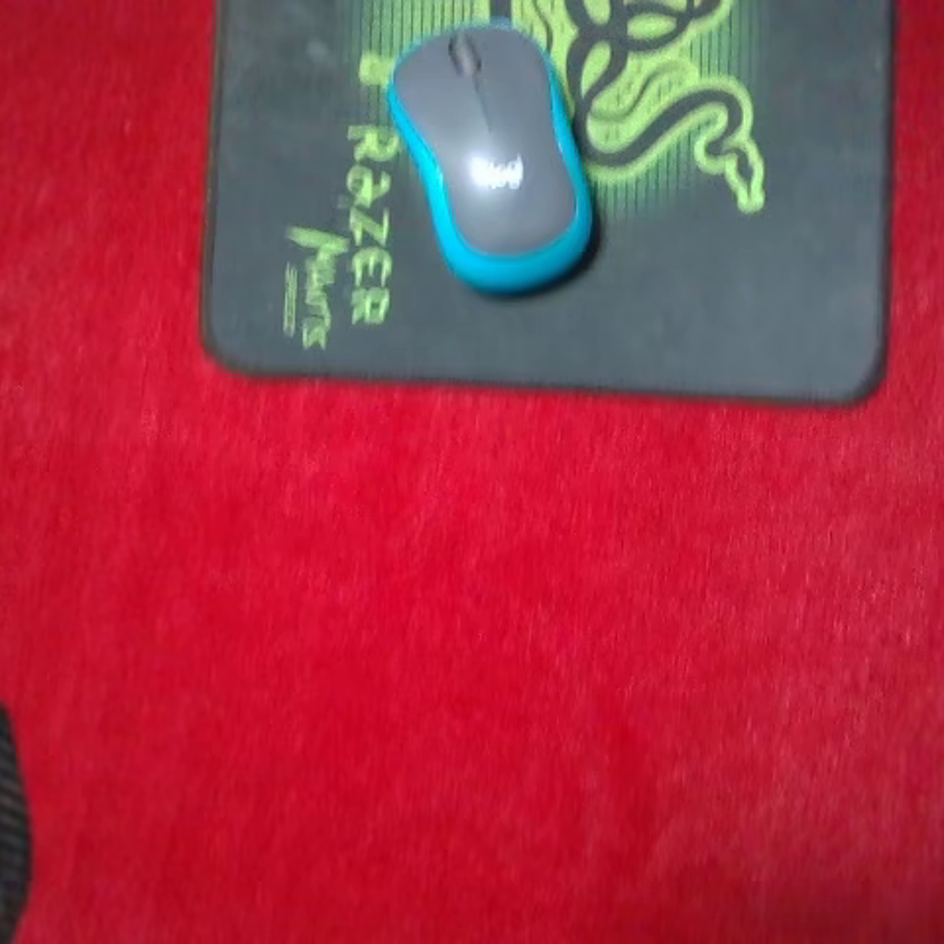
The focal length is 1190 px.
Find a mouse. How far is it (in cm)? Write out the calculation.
Position in the image: (476, 103)
Opposite edges: (423, 184), (571, 131)
Size in pixels = √((571 − 423)² + (184 − 131)²) = 157 px
Actual size ≈ 5.3 cm
Depth = focal length × actual size / size in pixels = 1190 × 5.3 / 157 = 40.2 cm
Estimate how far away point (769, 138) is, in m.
0.434
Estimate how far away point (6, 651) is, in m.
0.422
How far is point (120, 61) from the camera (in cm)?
43.7
